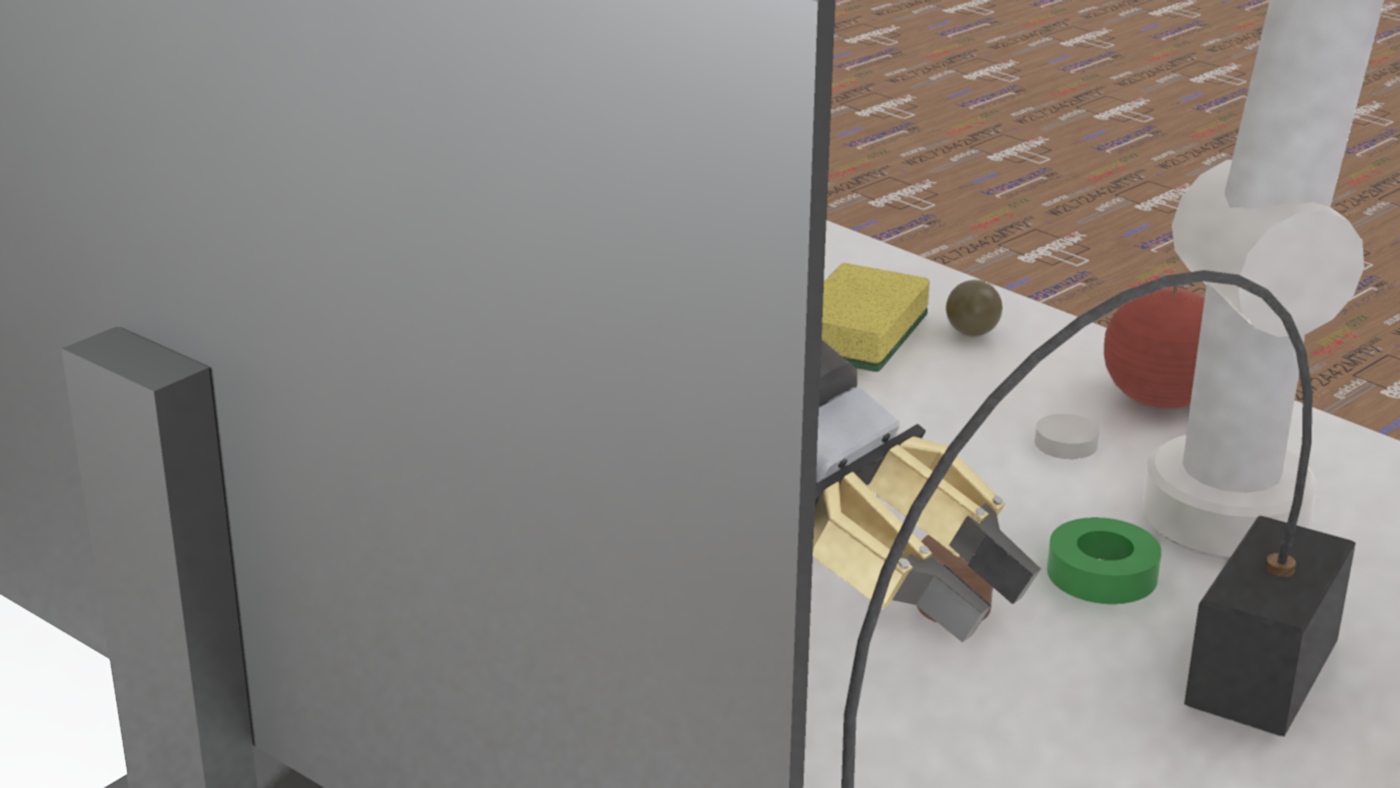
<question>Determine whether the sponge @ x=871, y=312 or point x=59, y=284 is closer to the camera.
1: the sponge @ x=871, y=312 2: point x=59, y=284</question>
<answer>2</answer>
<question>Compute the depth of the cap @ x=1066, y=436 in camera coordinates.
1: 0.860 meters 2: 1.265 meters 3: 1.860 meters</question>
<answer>2</answer>
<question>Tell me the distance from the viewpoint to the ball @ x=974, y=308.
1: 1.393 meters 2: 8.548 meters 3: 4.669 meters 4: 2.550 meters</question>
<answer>1</answer>
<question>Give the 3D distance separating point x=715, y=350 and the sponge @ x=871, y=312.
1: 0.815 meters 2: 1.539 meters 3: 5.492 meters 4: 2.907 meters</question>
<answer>1</answer>
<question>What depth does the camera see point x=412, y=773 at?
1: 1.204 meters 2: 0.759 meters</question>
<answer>2</answer>
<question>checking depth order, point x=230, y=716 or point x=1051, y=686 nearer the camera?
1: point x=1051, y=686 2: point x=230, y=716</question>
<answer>2</answer>
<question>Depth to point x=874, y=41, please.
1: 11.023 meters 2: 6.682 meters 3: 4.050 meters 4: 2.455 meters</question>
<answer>3</answer>
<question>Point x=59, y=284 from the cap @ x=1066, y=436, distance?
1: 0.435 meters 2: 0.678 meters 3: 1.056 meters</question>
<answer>2</answer>
